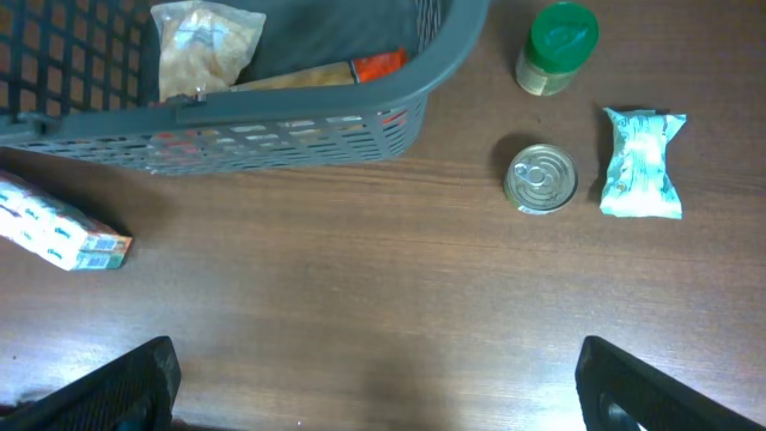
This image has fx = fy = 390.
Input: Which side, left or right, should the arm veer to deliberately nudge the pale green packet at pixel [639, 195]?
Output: right
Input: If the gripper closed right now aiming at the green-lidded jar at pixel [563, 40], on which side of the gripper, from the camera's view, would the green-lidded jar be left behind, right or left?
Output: right
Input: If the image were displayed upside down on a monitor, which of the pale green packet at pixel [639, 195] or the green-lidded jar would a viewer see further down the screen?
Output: the green-lidded jar
